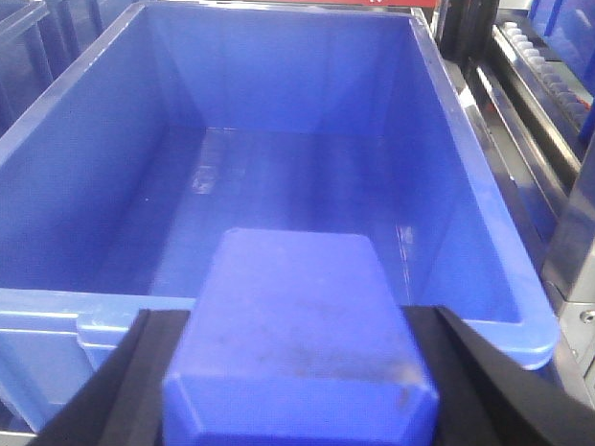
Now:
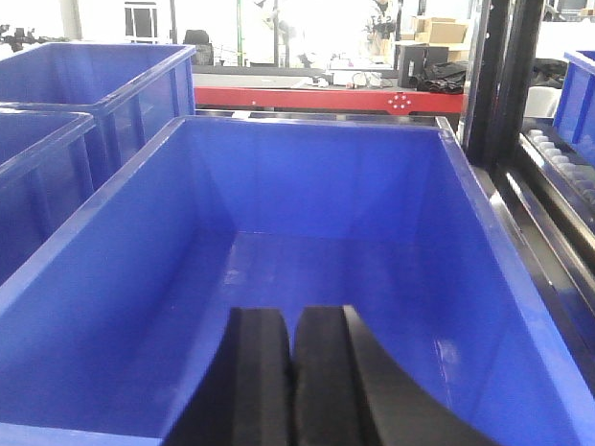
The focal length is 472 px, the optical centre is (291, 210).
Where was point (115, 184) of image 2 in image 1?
[76, 72]
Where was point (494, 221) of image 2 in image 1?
[457, 106]
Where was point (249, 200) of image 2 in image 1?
[218, 95]
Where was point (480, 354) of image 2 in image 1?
[435, 229]
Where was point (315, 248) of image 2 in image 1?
[286, 143]
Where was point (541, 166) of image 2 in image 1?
[513, 60]
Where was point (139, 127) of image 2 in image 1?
[97, 19]
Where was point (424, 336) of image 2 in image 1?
[387, 220]
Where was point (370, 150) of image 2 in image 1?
[340, 39]
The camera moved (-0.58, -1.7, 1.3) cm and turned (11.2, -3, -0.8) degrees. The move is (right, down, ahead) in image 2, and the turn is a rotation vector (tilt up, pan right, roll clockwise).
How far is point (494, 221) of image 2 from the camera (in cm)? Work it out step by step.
Same point in image 1: (457, 106)
Lens distortion: small
With the camera's turn undone = (457, 106) rotated by (-11.2, 3, 0.8) degrees = (482, 201)
Shift in y = 201 − 221 = -20 px
Pixels from centre = 201 − 210 = -9 px
Depth = (focal length × move down − pixels from centre × move ahead) ÷ shift = (472 × (-1.7) − (-9) × 1.3) ÷ (-20) = (-802.4 − (-11.7)) ÷ (-20) = -790.7 ÷ (-20) = 39.5 cm
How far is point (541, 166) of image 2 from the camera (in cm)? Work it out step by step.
Same point in image 1: (513, 60)
Lens distortion: small
With the camera's turn undone = (513, 60) rotated by (-11.2, 3, 0.8) degrees = (535, 157)
Shift in y = 157 − 166 = -9 px, too small to triangulate
Estimated depth ≈ 87.0 cm
